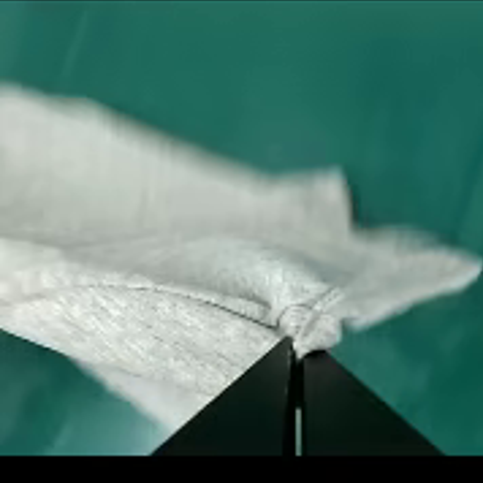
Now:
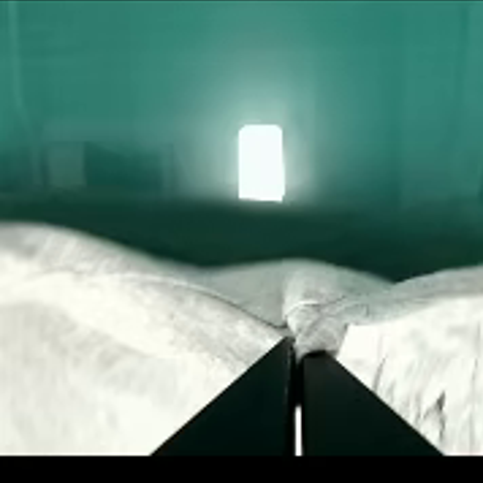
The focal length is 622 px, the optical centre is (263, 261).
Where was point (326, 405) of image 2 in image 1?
on the gripper
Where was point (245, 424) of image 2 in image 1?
on the gripper
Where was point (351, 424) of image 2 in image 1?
on the gripper
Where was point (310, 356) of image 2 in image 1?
on the gripper
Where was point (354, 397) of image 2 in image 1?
on the gripper
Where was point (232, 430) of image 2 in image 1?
on the gripper
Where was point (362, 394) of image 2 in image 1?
on the gripper
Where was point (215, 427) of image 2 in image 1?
on the gripper
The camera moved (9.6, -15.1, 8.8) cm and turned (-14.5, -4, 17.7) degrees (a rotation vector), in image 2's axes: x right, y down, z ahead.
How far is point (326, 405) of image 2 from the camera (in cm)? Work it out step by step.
Same point in image 1: it moves with the camera, so can't triangulate
Depth by eye ≈ 12.4 cm
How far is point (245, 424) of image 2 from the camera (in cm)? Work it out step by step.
Same point in image 1: it moves with the camera, so can't triangulate
Depth by eye ≈ 11.4 cm
